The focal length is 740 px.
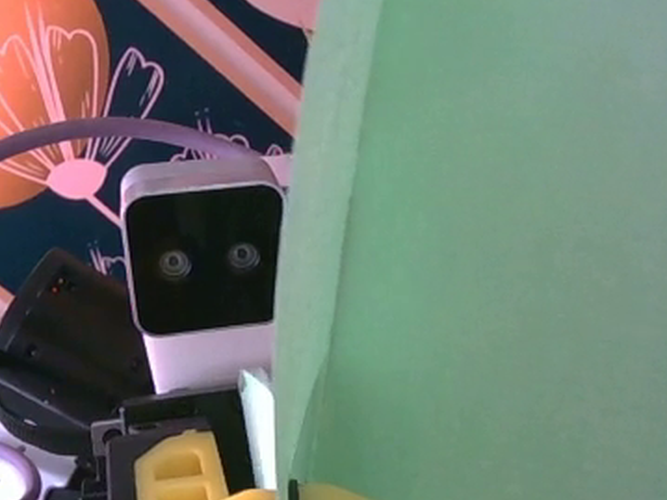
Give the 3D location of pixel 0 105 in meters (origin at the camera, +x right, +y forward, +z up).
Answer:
(-0.319, 0.681, 0.139)

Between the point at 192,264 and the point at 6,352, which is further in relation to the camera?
the point at 6,352

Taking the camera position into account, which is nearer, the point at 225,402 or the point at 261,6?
the point at 225,402

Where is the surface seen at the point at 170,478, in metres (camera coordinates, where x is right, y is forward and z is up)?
(-0.038, 0.169, -0.054)

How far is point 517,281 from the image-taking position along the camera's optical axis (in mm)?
171

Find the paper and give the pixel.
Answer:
[573, 177]

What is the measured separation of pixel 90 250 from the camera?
0.718 m

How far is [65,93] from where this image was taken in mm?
687

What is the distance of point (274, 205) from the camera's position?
0.644ft

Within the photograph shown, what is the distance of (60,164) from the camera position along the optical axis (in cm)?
68.9

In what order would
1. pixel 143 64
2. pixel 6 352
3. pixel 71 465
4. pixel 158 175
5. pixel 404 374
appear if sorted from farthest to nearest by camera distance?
pixel 143 64 → pixel 71 465 → pixel 6 352 → pixel 158 175 → pixel 404 374

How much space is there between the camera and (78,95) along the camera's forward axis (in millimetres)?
689

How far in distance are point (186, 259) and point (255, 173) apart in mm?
30

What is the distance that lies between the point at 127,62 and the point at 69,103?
0.225 feet

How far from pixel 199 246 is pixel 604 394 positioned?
0.106 m

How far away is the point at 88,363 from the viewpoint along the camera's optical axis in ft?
0.865

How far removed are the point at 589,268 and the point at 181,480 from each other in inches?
4.15

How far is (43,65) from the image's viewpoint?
67.6 cm
